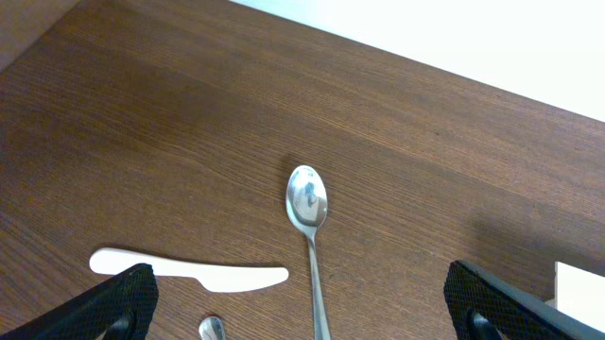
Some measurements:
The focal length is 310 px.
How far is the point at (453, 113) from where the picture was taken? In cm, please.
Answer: 37.5 cm
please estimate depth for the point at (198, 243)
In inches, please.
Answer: 11.4 in
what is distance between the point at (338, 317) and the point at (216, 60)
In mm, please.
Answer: 330 mm
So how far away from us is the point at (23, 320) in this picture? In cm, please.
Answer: 25.4 cm
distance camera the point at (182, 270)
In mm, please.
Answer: 277 mm
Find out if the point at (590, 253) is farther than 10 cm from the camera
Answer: Yes
